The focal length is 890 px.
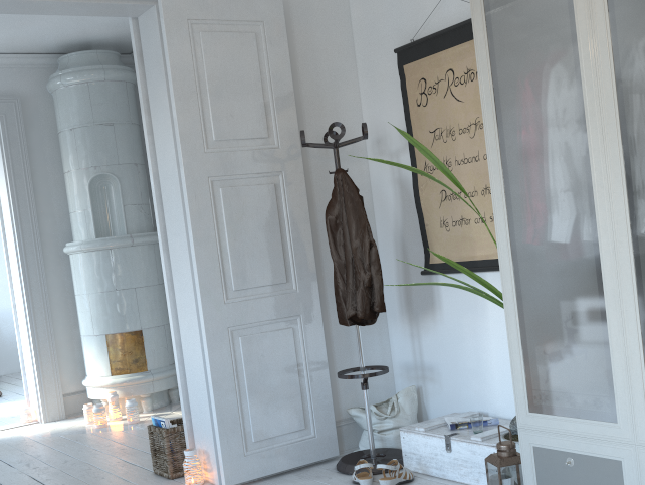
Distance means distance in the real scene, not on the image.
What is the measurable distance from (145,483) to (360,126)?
2.19 metres

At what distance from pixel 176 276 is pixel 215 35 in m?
1.17

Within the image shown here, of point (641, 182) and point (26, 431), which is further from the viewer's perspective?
point (26, 431)

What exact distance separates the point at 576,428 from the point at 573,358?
239 cm

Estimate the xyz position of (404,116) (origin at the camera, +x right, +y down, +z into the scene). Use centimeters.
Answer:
(41, -63, 457)

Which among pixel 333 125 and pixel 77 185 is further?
pixel 77 185

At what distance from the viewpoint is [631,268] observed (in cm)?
266

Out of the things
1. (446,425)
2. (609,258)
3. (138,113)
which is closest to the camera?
(609,258)

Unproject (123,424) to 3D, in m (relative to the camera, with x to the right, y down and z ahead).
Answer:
(-1.42, 1.29, 6.25)

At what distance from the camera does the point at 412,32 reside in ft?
14.6

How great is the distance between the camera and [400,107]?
4.59m

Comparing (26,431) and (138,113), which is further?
(138,113)

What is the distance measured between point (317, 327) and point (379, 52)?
145cm

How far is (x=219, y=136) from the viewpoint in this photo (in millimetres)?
4262

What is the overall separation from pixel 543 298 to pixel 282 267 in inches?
74.0

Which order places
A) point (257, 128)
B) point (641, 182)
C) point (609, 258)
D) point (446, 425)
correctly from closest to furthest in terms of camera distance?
point (609, 258) < point (446, 425) < point (257, 128) < point (641, 182)

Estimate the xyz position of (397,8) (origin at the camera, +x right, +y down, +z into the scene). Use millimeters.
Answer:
(370, -1158, 4535)

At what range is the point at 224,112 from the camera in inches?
169

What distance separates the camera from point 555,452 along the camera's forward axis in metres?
2.97

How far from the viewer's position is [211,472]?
169 inches

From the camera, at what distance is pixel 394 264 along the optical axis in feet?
15.6

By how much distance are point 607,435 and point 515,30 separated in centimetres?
362

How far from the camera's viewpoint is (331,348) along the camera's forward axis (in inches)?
183
